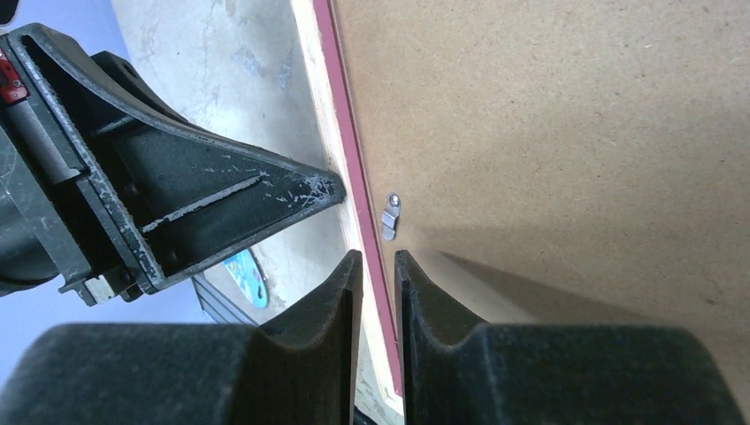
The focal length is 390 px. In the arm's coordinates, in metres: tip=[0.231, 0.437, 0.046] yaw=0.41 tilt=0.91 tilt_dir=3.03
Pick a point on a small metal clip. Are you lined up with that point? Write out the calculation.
Small metal clip: pixel (392, 212)
Spot straight below the gripper: (413, 240)
Error right in the image: about -0.013 m
Error up in the image: about 0.009 m
Image right, in the arm's axes = (cos(yaw), sin(yaw)) = (cos(0.41), sin(0.41)) = (0.917, 0.399)
Image up, in the arm's axes = (-sin(yaw), cos(yaw)) = (-0.399, 0.917)
Move = error right * image right + error up * image up = -0.013 * (0.917, 0.399) + 0.009 * (-0.399, 0.917) = (-0.016, 0.003) m
New position = tip + move = (0.231, 0.437) + (-0.016, 0.003) = (0.215, 0.440) m
Length of the move = sqrt((-0.016)^2 + 0.003^2) = 0.016 m
Lined up (within 0.02 m)? 0.016 < 0.02, so yes
